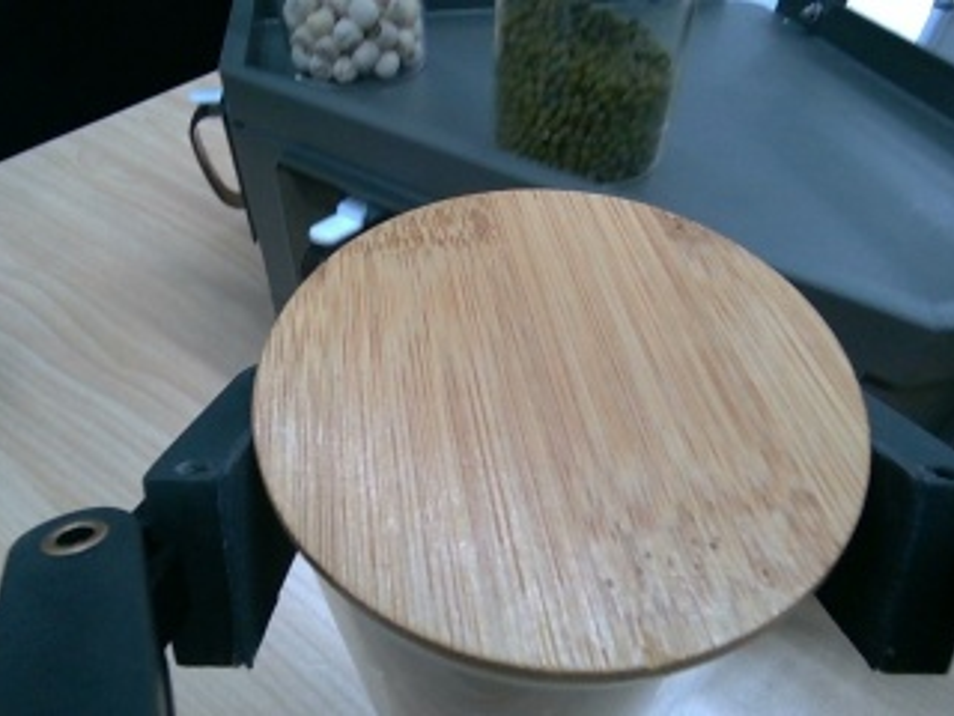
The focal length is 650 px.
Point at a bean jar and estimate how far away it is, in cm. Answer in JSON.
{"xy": [588, 79], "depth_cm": 20.0}
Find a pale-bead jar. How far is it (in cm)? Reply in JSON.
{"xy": [353, 40], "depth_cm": 26.9}
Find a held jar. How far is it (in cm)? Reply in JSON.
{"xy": [558, 434], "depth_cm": 5.8}
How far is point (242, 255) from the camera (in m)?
0.41
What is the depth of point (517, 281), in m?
0.07
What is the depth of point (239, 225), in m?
0.43
